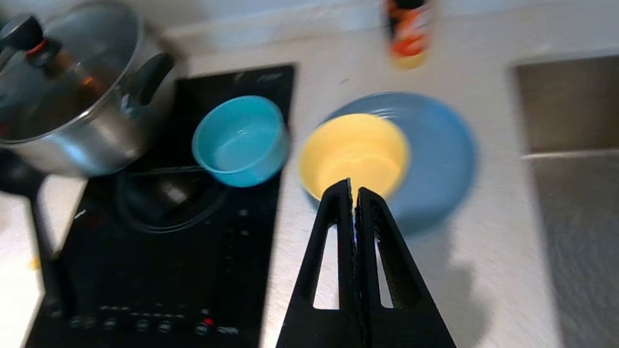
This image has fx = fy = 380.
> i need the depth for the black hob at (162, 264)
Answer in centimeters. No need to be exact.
around 46 cm
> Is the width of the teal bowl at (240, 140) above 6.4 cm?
yes
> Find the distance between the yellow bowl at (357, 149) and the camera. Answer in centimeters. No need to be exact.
around 45 cm
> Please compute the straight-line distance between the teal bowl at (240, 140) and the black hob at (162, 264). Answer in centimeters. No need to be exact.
around 18 cm
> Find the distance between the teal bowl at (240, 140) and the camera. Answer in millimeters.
around 495 mm
